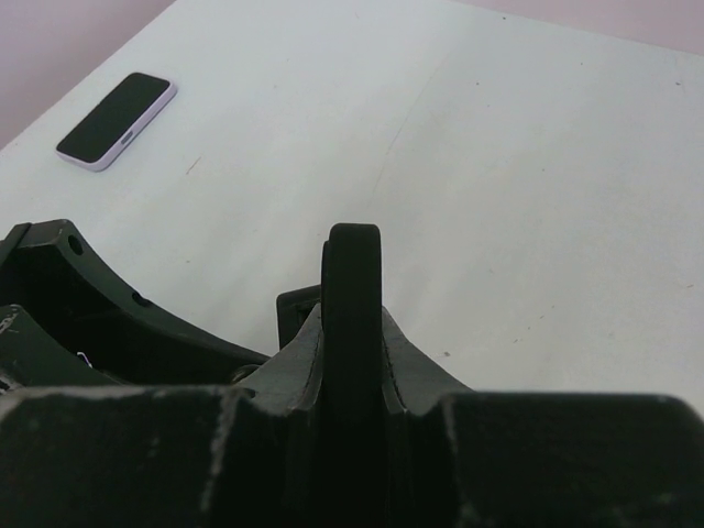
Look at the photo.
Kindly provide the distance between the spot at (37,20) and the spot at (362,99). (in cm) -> 44.0 cm
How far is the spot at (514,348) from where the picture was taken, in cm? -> 35.2 cm
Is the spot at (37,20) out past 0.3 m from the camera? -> yes
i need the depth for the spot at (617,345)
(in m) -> 0.345 m
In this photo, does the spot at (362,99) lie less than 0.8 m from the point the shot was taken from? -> yes
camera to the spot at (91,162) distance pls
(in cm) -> 48.3 cm
